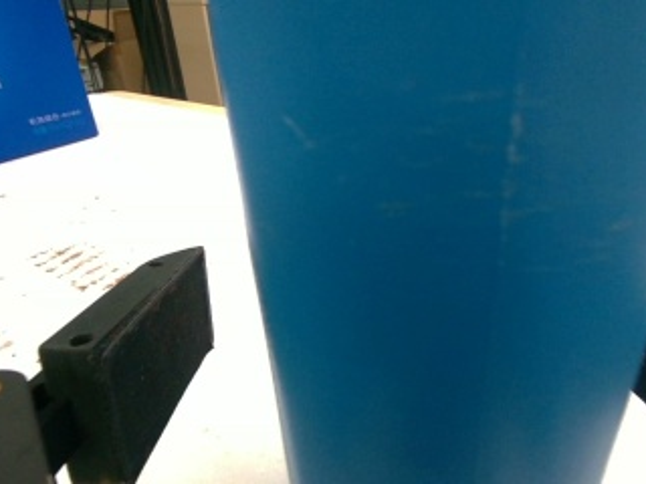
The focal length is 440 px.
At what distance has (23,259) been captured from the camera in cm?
26.6

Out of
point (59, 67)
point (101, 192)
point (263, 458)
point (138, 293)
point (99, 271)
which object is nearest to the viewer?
point (138, 293)

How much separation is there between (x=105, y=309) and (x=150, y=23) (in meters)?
1.551

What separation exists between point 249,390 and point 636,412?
0.142 m

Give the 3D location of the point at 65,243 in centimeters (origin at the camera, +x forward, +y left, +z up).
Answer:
(27.9, 15.6, -0.1)

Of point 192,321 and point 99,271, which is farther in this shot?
point 99,271

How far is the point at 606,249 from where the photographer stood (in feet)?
0.115

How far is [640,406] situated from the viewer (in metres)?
0.149

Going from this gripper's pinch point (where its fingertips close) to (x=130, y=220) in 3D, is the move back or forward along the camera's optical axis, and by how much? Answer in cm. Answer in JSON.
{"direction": "forward", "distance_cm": 19.0}

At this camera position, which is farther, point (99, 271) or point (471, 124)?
point (99, 271)

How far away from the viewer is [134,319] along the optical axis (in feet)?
0.226

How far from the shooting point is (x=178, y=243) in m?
0.271

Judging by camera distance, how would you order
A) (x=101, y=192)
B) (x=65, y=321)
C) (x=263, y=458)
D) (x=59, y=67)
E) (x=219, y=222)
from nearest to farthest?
(x=263, y=458), (x=65, y=321), (x=219, y=222), (x=101, y=192), (x=59, y=67)

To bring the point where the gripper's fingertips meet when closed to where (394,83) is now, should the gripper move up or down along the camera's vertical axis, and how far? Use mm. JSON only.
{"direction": "up", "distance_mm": 17}

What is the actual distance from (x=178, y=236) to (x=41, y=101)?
26.0 cm

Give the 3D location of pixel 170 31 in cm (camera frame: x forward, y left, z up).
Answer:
(140.9, 47.4, 66.1)

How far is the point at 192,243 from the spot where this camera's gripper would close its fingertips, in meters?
0.185

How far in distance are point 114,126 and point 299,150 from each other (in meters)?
0.552

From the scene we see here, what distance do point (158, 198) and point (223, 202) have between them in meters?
0.050

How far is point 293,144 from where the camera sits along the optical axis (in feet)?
0.118

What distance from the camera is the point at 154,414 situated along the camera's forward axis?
0.073 meters

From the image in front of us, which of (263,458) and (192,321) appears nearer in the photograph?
(192,321)

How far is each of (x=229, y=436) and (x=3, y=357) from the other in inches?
4.41

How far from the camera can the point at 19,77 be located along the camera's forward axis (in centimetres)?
40.7

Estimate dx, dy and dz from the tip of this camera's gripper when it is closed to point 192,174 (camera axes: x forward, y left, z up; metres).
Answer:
(0.259, 0.124, 0.062)

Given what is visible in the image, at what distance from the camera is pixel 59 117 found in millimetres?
442

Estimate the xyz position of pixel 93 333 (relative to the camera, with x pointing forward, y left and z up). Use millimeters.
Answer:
(65, 33, -13)
